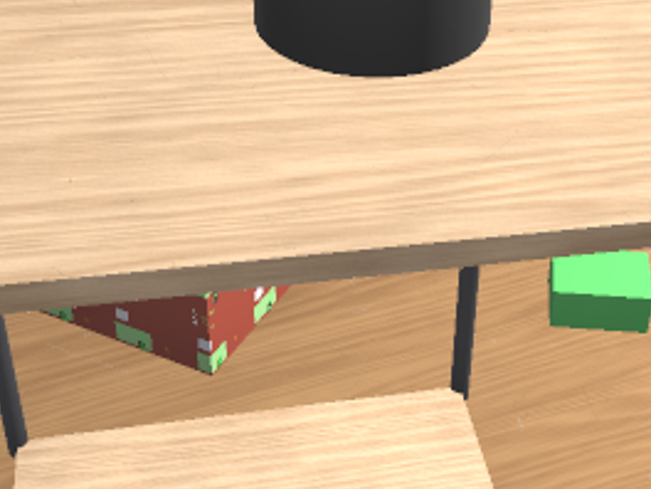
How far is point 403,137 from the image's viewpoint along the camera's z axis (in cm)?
26.6

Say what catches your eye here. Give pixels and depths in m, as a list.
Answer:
- block [600, 292]: 0.678 m

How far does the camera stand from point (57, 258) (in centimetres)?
23.4

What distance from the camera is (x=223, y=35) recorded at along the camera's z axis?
30.2 centimetres

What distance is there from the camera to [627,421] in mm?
636

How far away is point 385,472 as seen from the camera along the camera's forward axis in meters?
0.603

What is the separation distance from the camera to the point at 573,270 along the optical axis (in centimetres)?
69.4

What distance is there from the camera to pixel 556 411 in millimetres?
643

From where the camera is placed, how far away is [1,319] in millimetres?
572
